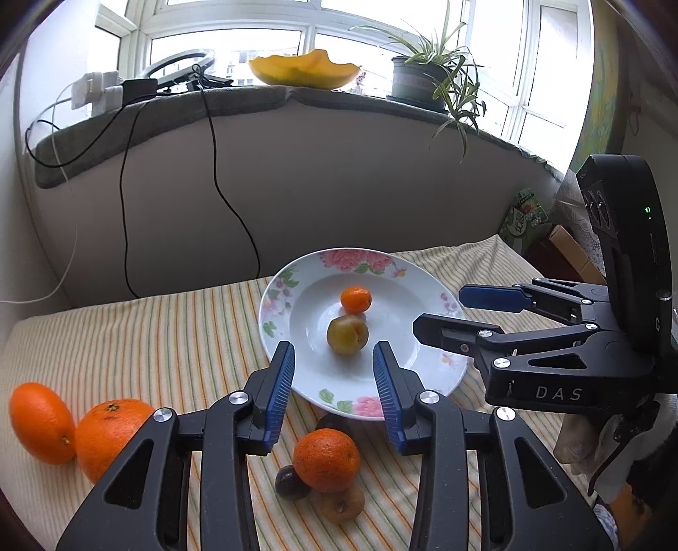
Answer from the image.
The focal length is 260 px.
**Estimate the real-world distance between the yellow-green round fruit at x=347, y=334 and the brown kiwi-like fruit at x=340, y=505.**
The straight-line distance between the yellow-green round fruit at x=347, y=334 and the brown kiwi-like fruit at x=340, y=505 is 119 mm.

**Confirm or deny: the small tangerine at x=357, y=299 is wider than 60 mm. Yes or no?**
No

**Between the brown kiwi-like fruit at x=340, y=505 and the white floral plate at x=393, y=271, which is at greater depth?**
In this photo, of the brown kiwi-like fruit at x=340, y=505 and the white floral plate at x=393, y=271, the more distant one is the white floral plate.

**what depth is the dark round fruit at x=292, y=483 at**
Seen from the camera, the dark round fruit at x=292, y=483 lies at a depth of 113 mm.

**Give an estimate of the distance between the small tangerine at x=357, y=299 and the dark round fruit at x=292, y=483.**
The direct distance between the small tangerine at x=357, y=299 and the dark round fruit at x=292, y=483 works out to 159 mm.

